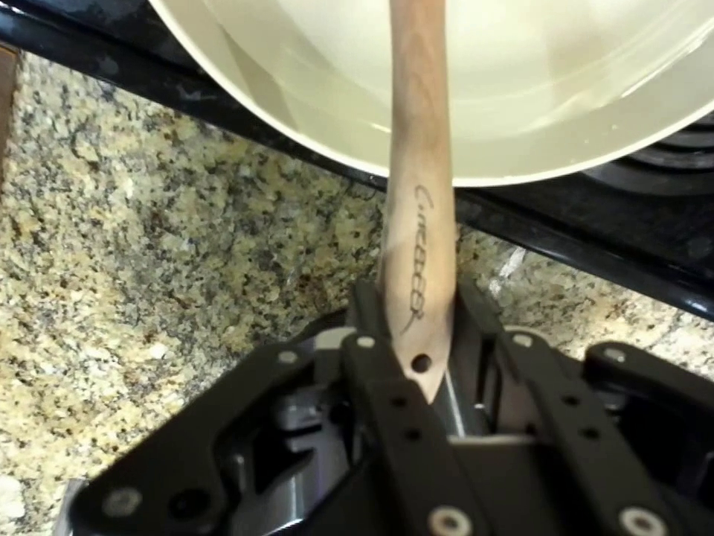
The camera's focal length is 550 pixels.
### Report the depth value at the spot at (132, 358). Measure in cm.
42.6 centimetres

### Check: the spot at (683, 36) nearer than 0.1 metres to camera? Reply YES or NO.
NO

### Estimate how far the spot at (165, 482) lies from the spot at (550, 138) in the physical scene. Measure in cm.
22.3 centimetres

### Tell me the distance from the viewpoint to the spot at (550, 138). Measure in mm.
250 millimetres

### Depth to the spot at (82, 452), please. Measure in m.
0.479 metres

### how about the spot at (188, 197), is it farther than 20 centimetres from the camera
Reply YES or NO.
YES

